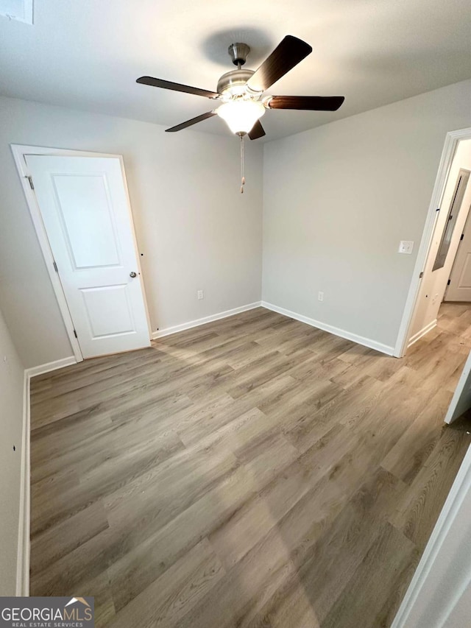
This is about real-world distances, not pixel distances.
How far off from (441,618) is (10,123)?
11.7 feet

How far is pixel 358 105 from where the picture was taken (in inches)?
90.0

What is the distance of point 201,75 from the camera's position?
1.75 m

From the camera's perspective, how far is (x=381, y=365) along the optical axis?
2641 millimetres

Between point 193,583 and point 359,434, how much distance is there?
1.36m

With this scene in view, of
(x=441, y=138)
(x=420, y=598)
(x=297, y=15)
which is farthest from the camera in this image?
(x=441, y=138)

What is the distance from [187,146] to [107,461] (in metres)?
3.21

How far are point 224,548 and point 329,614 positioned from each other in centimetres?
50

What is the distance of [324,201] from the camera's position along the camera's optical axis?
302cm

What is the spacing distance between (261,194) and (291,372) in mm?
2659

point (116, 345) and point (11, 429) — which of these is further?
point (116, 345)

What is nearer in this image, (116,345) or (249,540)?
(249,540)

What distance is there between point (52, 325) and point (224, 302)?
2.18 m

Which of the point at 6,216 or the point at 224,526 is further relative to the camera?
the point at 6,216

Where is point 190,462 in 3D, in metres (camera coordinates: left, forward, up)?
(0.30, 1.66, -0.99)

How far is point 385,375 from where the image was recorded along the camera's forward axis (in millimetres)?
2477

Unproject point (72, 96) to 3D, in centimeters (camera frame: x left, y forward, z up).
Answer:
(130, 199, 174)

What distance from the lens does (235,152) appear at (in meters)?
3.27

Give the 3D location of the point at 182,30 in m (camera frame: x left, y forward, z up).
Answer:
(0.28, 1.31, 1.49)

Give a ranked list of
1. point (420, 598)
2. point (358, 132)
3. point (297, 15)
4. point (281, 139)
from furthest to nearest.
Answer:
point (281, 139), point (358, 132), point (297, 15), point (420, 598)

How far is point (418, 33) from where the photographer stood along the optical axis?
1.34m

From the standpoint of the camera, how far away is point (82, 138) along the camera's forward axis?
7.64ft

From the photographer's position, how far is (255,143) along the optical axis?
3.41 m
